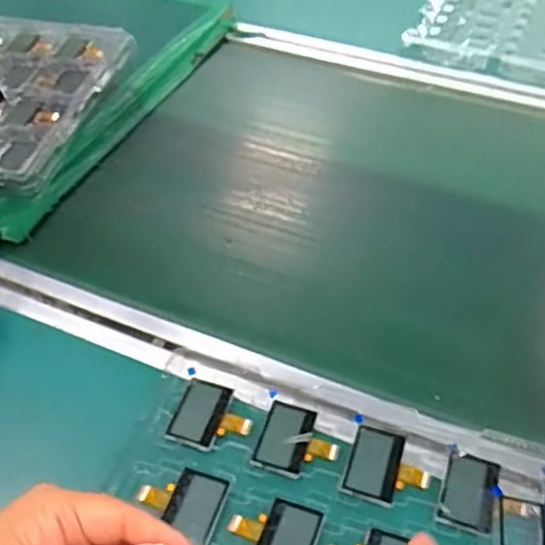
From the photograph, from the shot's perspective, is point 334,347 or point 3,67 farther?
point 3,67

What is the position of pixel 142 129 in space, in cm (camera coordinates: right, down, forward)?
(-12.8, -13.6, 63.9)

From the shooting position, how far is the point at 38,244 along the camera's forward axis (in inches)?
20.33

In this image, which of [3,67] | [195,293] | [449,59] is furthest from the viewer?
[449,59]

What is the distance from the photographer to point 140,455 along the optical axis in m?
0.373

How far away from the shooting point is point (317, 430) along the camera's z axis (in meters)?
0.391

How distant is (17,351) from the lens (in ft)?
1.412

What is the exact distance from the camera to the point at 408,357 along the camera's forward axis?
0.533 metres

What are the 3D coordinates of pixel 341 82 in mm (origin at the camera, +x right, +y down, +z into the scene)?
(71, -199, 722)

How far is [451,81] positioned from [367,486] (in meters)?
0.489

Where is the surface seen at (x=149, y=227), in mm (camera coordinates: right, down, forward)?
(-103, -34, 530)

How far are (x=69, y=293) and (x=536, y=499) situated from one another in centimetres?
34.5

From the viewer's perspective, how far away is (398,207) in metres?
0.582

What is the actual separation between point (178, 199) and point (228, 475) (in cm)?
26.1

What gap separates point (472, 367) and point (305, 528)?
0.238m

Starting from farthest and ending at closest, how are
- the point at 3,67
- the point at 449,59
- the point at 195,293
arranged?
the point at 449,59, the point at 3,67, the point at 195,293

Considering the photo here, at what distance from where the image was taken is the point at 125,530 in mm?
266

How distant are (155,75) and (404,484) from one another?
1.601 feet

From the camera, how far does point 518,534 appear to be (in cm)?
34.5

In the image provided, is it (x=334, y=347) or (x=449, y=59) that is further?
(x=449, y=59)

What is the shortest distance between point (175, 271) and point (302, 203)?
0.442 feet

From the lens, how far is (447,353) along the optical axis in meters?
0.533

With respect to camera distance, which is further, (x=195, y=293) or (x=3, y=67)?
(x=3, y=67)
